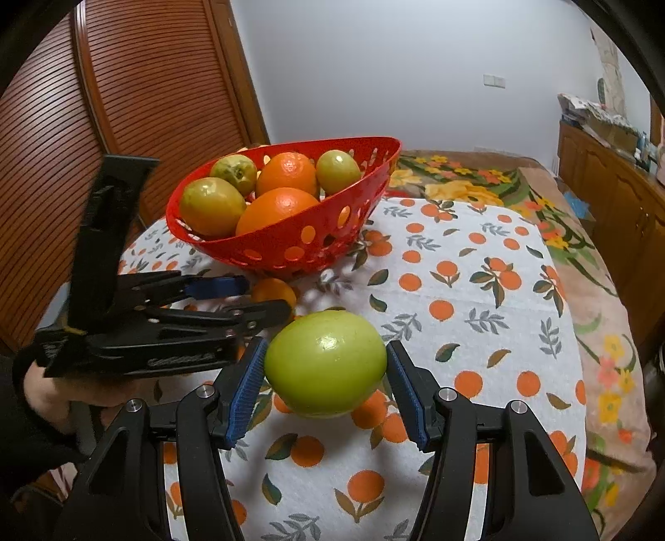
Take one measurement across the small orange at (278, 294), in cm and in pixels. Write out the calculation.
Real size ≈ 3.8 cm
Edge pixels: (254, 285), (296, 302)
Size in the image = √((296 - 254)² + (302 - 285)²) = 45 px
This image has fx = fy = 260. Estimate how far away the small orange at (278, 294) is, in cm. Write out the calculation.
Depth = focal length · real size / size in the image = 260 · 3.8 / 45 = 22.0 cm
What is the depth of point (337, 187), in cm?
26.7
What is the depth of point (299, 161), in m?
0.270
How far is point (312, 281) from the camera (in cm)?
24.8
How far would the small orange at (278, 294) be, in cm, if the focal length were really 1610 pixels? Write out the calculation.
Depth = focal length · real size / size in the image = 1610 · 3.8 / 45 = 136.0 cm
